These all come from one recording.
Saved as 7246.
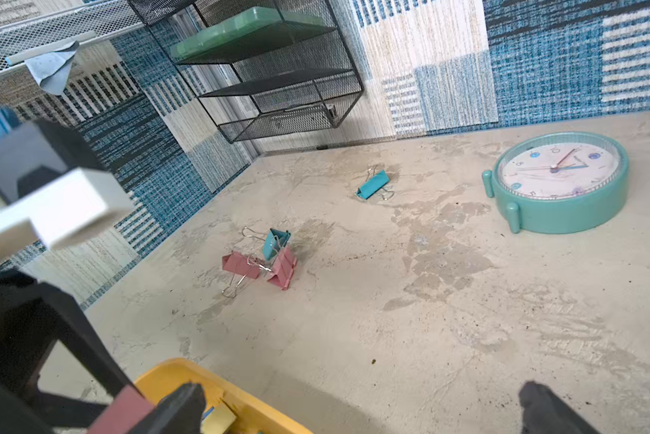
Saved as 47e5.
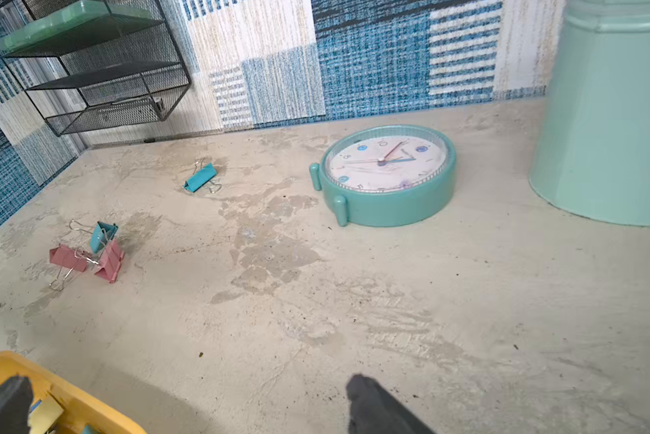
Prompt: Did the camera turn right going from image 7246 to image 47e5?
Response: Yes

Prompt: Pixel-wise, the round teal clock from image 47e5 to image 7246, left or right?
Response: Right

